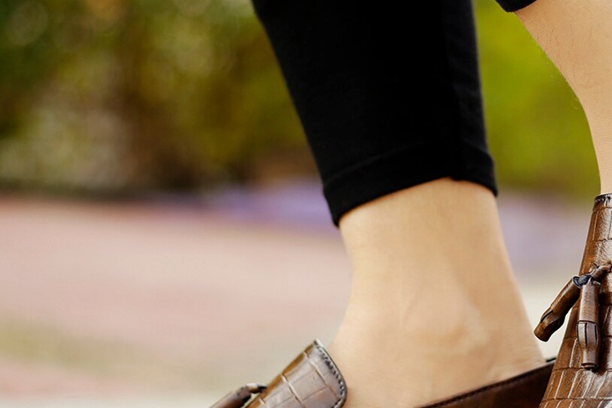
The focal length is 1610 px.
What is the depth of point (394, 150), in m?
0.787
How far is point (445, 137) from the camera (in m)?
0.798
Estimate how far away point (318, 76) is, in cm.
80.0
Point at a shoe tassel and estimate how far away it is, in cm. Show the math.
Position in the image: (584, 313)
Opposite edges: (579, 365), (593, 264)
Span in the image = √((593 - 579)² + (365 - 264)²) = 102 px
Real span ≈ 4.4 cm
Distance = focal length · real span / span in the image = 1610 · 4.4 / 102 = 69.5 cm
